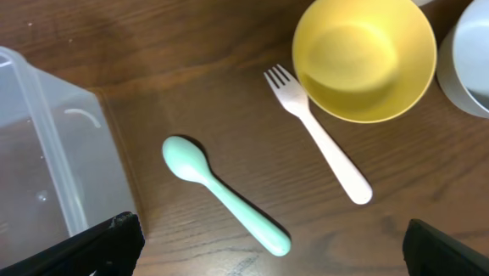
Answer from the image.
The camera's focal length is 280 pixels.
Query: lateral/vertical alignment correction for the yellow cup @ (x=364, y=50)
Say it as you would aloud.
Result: Nine centimetres to the right / four centimetres up.
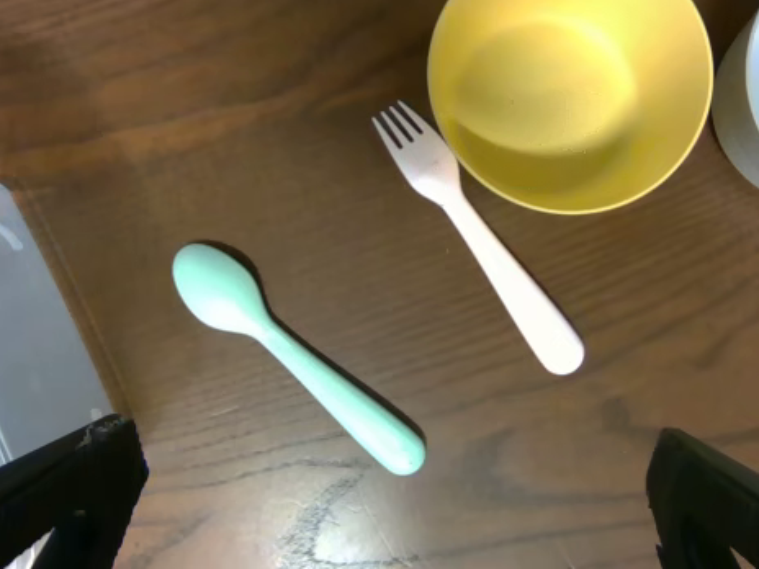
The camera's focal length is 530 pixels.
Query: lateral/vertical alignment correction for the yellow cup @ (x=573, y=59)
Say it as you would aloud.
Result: Nine centimetres to the right / six centimetres up.
